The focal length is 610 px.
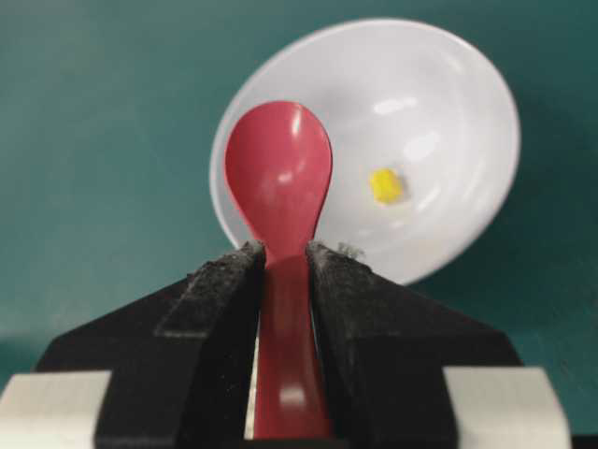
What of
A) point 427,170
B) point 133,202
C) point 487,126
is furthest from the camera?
point 133,202

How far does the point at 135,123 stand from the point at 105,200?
6.0 cm

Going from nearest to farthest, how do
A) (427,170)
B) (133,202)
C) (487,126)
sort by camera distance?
(487,126)
(427,170)
(133,202)

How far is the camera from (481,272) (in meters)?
0.32

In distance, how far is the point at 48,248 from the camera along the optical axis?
40.7cm

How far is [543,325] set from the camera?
0.30 meters

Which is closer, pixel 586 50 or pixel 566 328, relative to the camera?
pixel 566 328

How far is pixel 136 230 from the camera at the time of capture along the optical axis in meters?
0.39

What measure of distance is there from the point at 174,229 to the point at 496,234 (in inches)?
7.65

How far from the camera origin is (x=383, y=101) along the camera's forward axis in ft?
1.16

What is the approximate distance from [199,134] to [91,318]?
0.455ft

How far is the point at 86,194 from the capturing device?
0.42 metres

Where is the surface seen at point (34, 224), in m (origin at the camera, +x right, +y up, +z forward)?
(-0.180, 0.006, 0.418)

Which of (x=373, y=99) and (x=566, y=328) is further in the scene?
(x=373, y=99)

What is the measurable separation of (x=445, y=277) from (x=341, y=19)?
196 millimetres

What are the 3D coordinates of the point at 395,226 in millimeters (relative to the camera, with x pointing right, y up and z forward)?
(55, 4, 334)

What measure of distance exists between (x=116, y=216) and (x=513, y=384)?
35.8 cm

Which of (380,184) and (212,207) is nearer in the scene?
(380,184)

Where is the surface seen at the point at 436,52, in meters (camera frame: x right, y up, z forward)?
(0.074, 0.095, 0.317)

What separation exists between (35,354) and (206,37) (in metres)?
0.25

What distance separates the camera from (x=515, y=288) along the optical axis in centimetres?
31.3

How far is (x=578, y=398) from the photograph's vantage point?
0.939ft

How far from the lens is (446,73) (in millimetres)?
321
